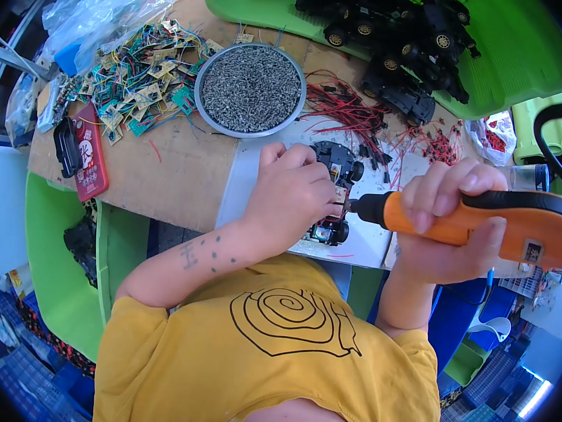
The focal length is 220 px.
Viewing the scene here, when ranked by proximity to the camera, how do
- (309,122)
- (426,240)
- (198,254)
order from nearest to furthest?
(426,240), (198,254), (309,122)

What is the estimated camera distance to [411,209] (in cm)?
12.3

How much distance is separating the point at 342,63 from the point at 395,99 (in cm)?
11.0

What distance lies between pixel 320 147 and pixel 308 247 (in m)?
0.149

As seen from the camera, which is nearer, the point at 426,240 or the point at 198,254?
the point at 426,240

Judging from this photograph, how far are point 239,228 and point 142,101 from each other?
9.40 inches

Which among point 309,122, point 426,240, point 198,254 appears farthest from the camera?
point 309,122

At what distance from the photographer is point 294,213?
0.633 ft

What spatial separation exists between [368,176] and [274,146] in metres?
0.179

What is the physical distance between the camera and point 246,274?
1.113ft

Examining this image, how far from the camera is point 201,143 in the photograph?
0.287 m

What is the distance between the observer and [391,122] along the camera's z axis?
0.324 meters

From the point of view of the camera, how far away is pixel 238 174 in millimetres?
299

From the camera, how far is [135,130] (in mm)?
256

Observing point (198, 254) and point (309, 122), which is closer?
point (198, 254)

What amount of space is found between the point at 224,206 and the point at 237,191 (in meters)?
0.028

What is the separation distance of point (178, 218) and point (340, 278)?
1.152 ft

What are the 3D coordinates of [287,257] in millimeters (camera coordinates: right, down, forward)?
(13, 85, 393)

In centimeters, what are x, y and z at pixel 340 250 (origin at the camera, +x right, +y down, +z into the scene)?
(9.6, 6.4, 33.3)

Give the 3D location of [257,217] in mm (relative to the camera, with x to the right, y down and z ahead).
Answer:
(-23, 6, 212)

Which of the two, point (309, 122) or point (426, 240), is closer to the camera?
point (426, 240)

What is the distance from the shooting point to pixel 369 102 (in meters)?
0.310

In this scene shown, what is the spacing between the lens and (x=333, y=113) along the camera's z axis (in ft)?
0.980
